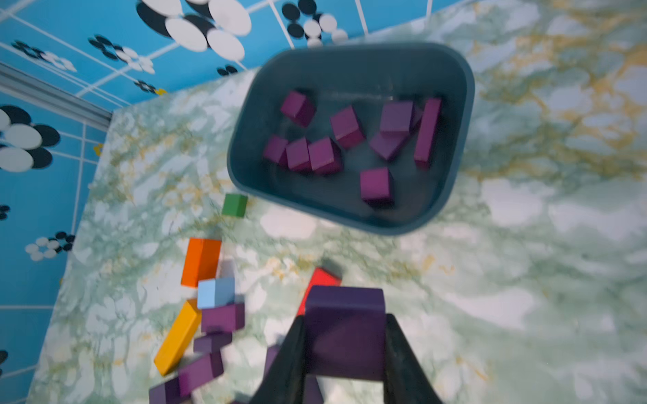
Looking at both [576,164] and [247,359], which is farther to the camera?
[247,359]

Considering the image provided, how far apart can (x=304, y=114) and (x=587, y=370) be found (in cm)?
34.0

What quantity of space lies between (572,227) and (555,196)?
1.06 inches

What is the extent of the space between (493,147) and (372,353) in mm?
226

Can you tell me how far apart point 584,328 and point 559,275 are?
0.037m

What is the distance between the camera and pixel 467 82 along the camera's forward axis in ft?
0.566

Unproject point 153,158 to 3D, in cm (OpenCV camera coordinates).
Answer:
(-32.6, -7.9, 45.9)

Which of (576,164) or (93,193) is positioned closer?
(576,164)

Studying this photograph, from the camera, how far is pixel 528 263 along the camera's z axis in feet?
0.610

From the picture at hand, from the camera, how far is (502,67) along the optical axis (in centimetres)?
22.4

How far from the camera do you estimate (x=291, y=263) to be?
0.921 ft

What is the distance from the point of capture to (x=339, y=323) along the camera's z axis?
8.4 centimetres

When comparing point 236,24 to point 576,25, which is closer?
point 576,25

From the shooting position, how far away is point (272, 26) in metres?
0.331

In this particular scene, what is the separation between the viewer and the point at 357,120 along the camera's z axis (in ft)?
0.834

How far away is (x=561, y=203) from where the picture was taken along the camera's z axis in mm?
184

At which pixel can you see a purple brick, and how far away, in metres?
[344,315], 0.083 metres

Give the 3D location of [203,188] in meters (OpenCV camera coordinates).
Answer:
(-0.190, -0.021, 0.378)
